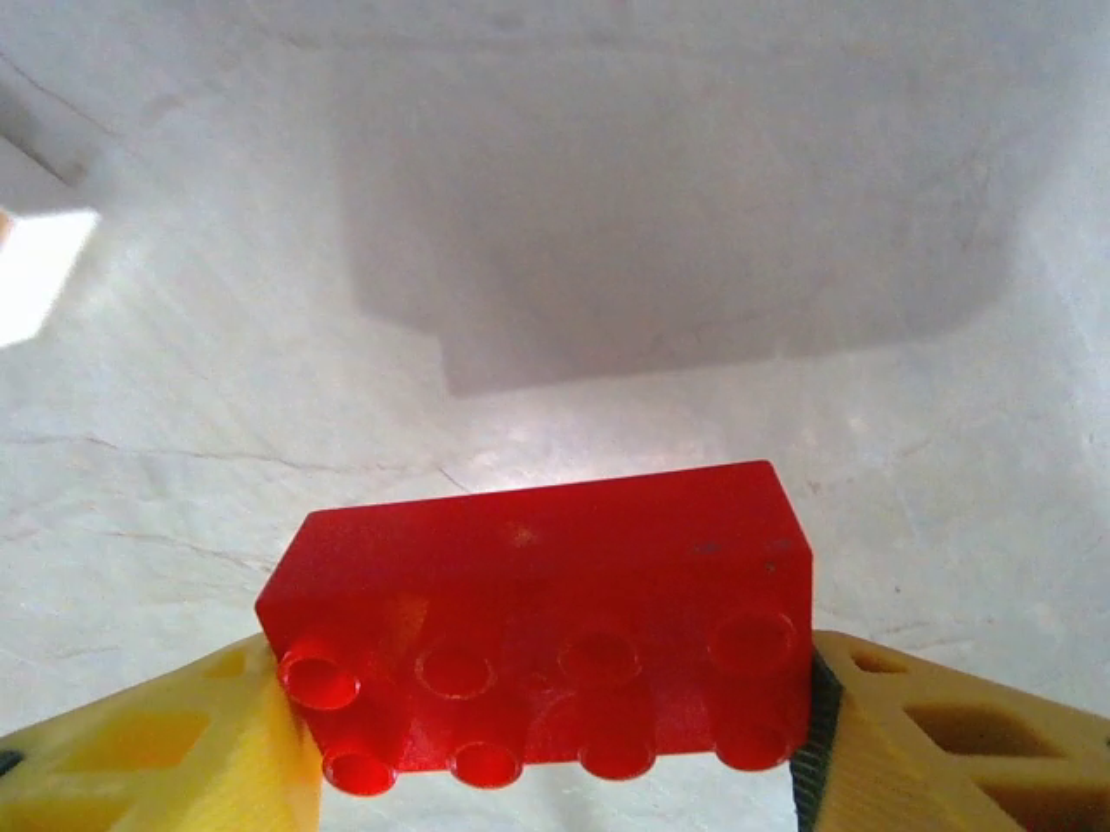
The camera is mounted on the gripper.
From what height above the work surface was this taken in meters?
It's 0.130 m up.
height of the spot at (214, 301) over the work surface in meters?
It's 0.000 m up.
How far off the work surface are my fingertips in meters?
The tips are 0.056 m up.
